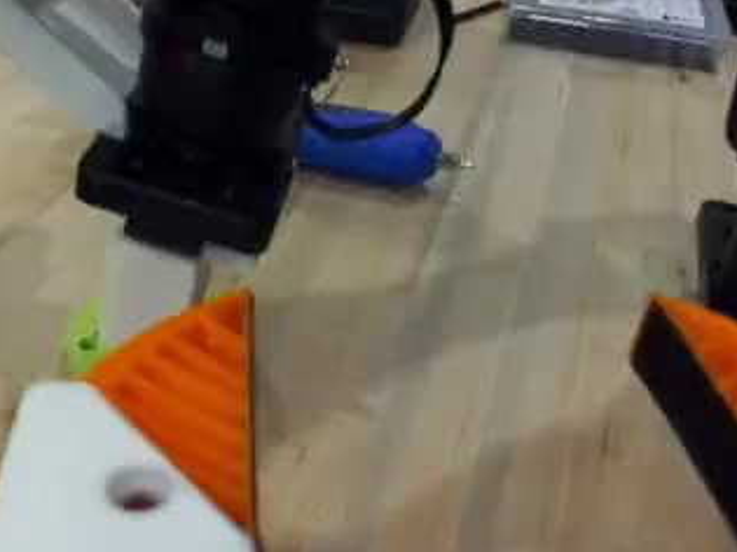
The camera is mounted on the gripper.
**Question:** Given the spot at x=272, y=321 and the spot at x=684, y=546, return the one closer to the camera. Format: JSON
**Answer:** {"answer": "spot at x=684, y=546"}

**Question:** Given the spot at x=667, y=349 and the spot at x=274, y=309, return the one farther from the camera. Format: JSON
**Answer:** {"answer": "spot at x=274, y=309"}

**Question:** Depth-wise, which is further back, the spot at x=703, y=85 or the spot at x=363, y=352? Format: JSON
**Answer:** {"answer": "spot at x=703, y=85"}

